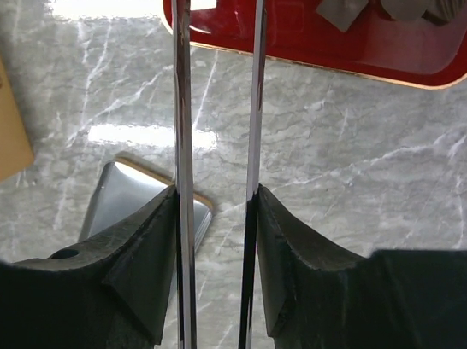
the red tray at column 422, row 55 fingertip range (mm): 212
